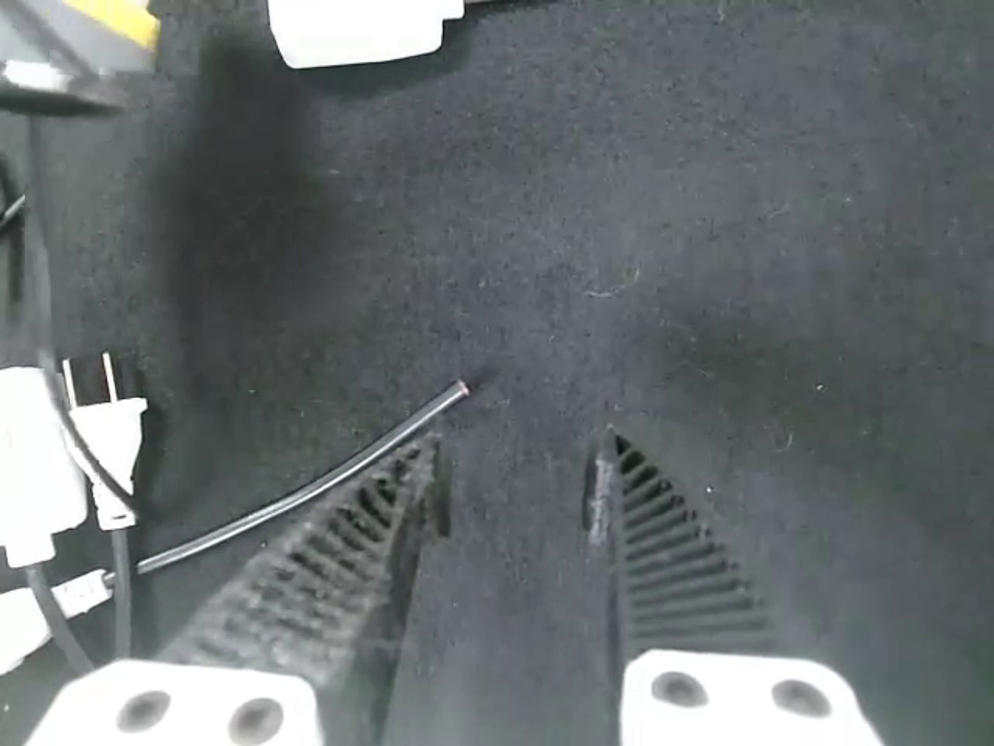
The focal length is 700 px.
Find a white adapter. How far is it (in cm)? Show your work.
Position in the image: (42, 488)
Opposite edges: (43, 378), (43, 561)
Size in pixels = 561 - 378 = 183 px
Actual size ≈ 5.2 cm
Depth = focal length · actual size / size in pixels = 700 · 5.2 / 183 = 19.9 cm
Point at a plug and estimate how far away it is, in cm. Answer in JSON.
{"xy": [109, 423], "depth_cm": 20.3}
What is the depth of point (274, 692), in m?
0.075
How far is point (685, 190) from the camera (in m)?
0.207
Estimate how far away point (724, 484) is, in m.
0.203
